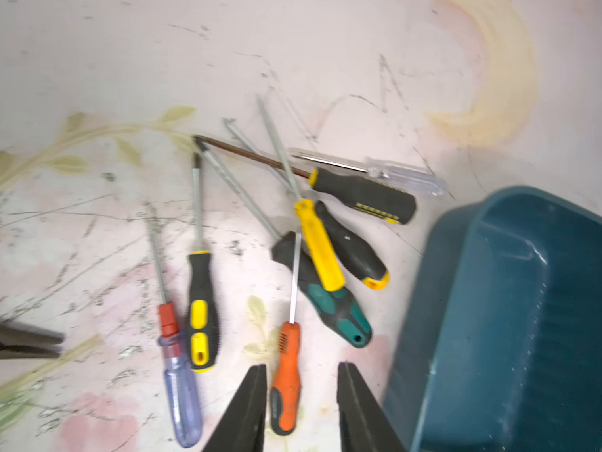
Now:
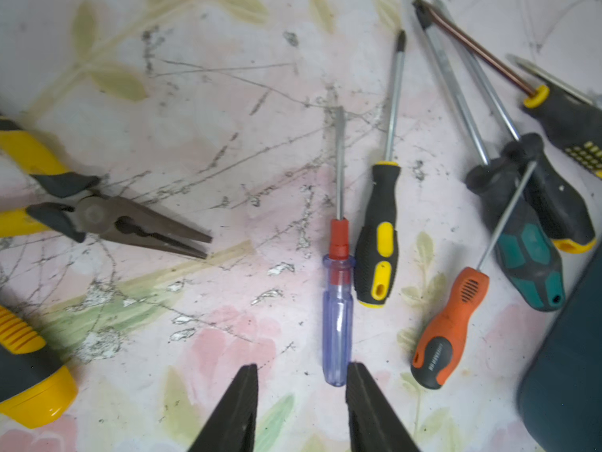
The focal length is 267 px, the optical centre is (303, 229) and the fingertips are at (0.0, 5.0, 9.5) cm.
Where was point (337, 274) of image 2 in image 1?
[167, 349]
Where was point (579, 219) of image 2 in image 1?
[368, 260]
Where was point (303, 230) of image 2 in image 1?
[144, 316]
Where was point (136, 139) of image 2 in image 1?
out of view
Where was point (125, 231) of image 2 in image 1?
out of view
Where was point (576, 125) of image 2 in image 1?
[344, 192]
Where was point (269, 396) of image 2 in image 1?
out of view
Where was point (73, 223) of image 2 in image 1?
out of view
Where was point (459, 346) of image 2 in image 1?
[289, 392]
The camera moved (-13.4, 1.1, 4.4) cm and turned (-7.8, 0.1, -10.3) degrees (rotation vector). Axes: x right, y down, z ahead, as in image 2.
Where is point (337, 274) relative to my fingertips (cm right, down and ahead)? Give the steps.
Match in image 1: (167, 349)
Lens distortion: small
Corrected for the turn = (167, 349) rotated by (7.8, -0.1, 10.3) degrees = (157, 283)
Parallax in x = 157 - 337 = -180 px
Pixels from centre = 157 - 303 = -146 px
Depth = (focal length * move right - pixels from centre * move ahead) / parallax = (267 * (-13.4) - (-146) * 4.4) / (-180) = (-3577.8 - (-642.4)) / (-180) = -2935.4 / (-180) = 16.3 cm
Right of the camera: about 2.1 cm
Down from the camera: about 2.5 cm
From the fingertips = (right, down, depth) - fingertips = (2.1, 2.5, 16.3) - (0.0, 5.0, 9.5) = (2.1, -2.5, 6.8) cm
Would the fingertips close on that exact spot? no
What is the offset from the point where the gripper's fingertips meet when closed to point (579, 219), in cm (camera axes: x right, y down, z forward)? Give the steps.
Match in image 1: (368, 260)
Lens distortion: small
Corrected for the turn = (368, 260) rotated by (7.8, -0.1, 10.3) degrees = (364, 235)
Parallax in x = 364 - 579 = -215 px
Pixels from centre = 364 - 303 = 61 px
Depth = (focal length * move right - pixels from centre * move ahead) / parallax = (267 * (-13.4) - 61 * 4.4) / (-215) = (-3577.8 - 268.4) / (-215) = -3846.2 / (-215) = 17.9 cm
Right of the camera = (x - centre x) * depth / focal length = (579 - 303) * 17.9 / 267 = 18.5 cm
Down from the camera = (y - centre y) * depth / focal length = (219 - 229) * 17.9 / 267 = -0.7 cm
From the fingertips = (right, down, depth) - fingertips = (18.5, -0.7, 17.9) - (0.0, 5.0, 9.5) = (18.5, -5.7, 8.4) cm
Would the fingertips close on that exact spot? no
